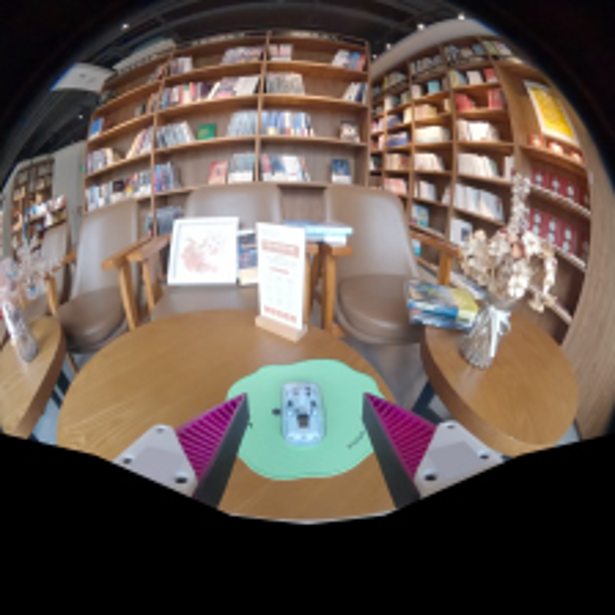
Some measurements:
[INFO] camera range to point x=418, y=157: 226.6 centimetres.
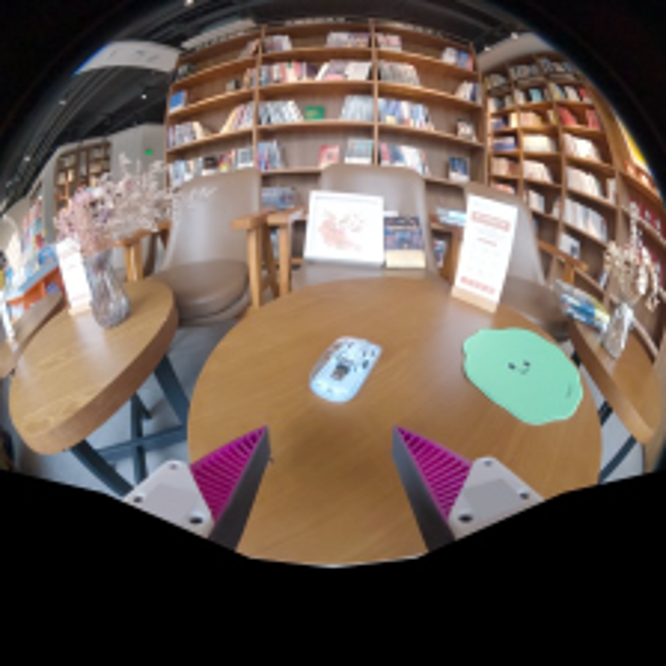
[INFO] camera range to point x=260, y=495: 17.9 centimetres.
